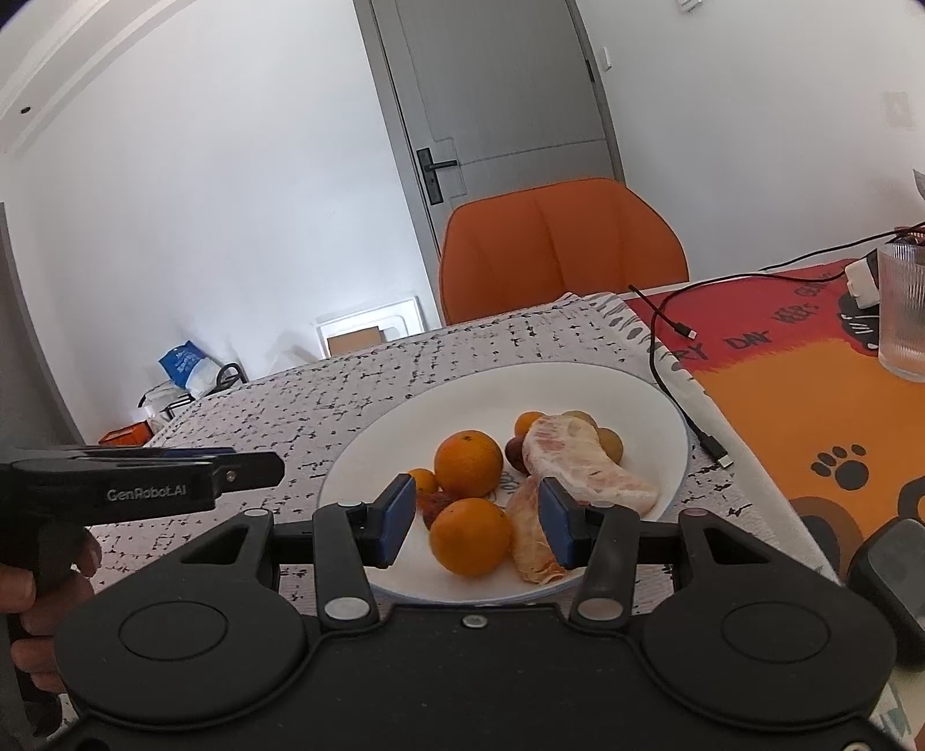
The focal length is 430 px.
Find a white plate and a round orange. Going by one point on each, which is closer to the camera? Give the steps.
White plate: at (486, 402), depth: about 30.7 cm
Round orange: at (470, 538), depth: about 18.4 cm
Depths: 18.4 < 30.7
Answer: round orange
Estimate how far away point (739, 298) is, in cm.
43.9
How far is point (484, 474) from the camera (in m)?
0.233
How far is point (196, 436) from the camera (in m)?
0.459
